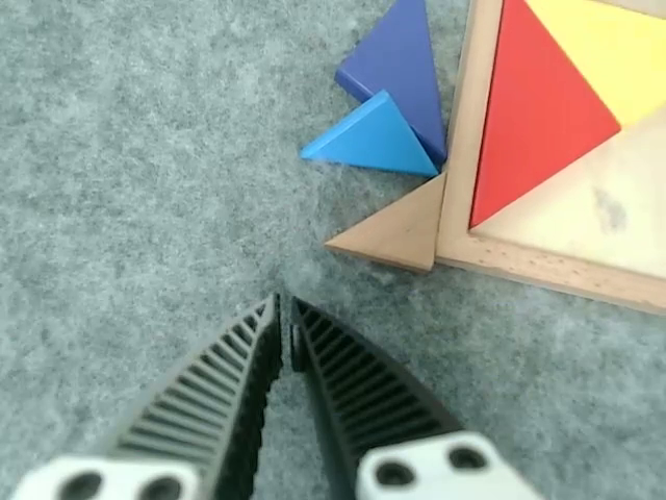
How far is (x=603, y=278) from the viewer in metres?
0.155

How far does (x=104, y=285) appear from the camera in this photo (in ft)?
0.466

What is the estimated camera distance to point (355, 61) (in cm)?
16.1

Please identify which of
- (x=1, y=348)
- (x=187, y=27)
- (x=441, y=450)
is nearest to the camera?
(x=441, y=450)

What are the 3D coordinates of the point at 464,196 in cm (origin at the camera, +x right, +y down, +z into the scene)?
(4.4, -2.0, 15.6)

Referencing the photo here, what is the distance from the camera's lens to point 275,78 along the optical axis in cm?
16.0

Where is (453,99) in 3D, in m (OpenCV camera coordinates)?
(0.043, -0.056, 0.168)

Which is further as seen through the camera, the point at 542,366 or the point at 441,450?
the point at 542,366

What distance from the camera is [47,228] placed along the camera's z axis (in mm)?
144

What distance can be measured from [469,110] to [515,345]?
8.0 centimetres

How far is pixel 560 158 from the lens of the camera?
159mm

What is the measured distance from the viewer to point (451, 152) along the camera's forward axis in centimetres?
16.0

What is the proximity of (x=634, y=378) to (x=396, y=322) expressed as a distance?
79mm

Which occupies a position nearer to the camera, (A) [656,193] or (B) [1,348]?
(B) [1,348]

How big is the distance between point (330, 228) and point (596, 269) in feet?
0.291

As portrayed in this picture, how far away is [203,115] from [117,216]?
0.140 feet

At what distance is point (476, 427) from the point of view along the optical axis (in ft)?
0.478

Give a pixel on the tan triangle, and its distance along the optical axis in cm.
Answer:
(401, 228), 15.2 cm
